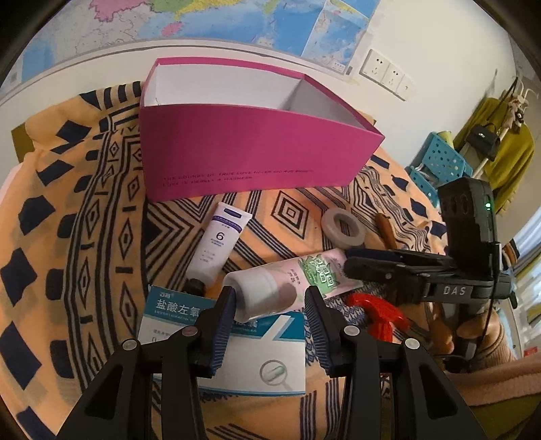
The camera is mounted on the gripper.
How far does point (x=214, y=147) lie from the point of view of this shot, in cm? 16.6 centimetres.
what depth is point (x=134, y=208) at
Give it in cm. 17.5 centimetres.
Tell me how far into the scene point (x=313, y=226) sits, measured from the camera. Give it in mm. 236 millimetres.
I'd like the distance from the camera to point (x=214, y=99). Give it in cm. 31.9 centimetres.
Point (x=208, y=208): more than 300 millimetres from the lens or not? No.
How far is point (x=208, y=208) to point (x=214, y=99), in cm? 26.1 centimetres.
